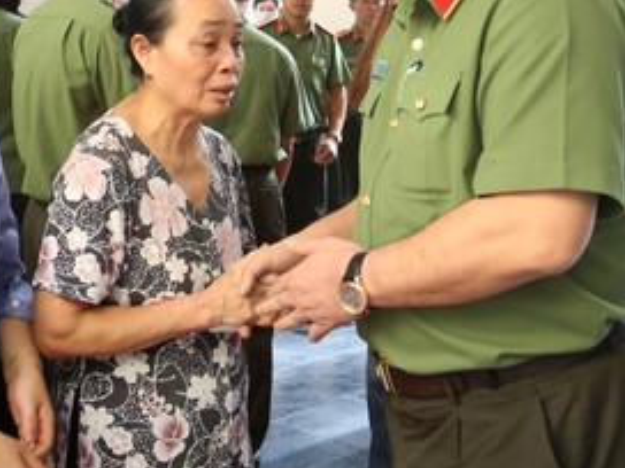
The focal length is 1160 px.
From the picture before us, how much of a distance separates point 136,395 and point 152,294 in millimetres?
165

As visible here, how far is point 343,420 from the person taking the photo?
4.66 m

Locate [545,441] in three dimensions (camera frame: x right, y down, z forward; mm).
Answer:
(318, 284, 1644)

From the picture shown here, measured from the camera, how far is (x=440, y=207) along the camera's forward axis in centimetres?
165

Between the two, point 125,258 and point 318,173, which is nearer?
point 125,258

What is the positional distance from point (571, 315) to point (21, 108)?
97.1 inches

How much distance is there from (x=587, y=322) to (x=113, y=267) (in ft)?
2.39

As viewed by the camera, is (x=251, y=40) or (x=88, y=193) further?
(x=251, y=40)

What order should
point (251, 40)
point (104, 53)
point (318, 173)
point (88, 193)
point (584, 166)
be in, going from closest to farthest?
point (584, 166) < point (88, 193) < point (104, 53) < point (251, 40) < point (318, 173)

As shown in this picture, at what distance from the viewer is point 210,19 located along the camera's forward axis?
2041 millimetres

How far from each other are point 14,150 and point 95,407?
8.03 ft

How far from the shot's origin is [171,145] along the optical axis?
6.50ft

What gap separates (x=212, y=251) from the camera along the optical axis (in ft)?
6.48

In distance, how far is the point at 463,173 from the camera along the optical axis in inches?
63.7

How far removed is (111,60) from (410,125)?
207 cm

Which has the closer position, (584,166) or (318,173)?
(584,166)

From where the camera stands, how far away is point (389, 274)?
160cm

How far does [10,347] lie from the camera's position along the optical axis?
1.86 metres

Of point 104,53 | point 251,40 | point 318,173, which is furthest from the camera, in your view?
point 318,173

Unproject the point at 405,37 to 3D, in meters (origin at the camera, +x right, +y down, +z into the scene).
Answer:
(0.15, -0.31, 1.84)

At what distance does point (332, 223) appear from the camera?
6.80ft

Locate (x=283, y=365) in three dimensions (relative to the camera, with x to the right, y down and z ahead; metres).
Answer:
(-0.14, 0.62, 5.50)

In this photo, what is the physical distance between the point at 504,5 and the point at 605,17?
0.44 ft
